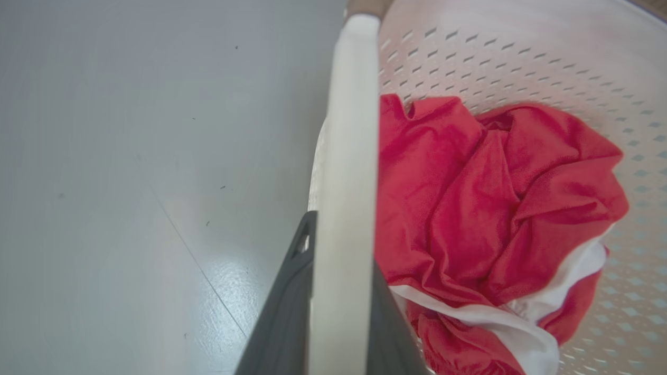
How far apart are the point at (175, 83) and the point at (290, 57) in real space, point to point? Tell me briefly.
Around 95 mm, point to point.
From the point at (507, 102), how far is the point at (128, 199)? Tell me briefly.
Just about 293 mm.
Which of the point at (60, 305) and the point at (534, 341) is at the greater distance from the camera? Tell me briefly.
The point at (60, 305), I'd say.
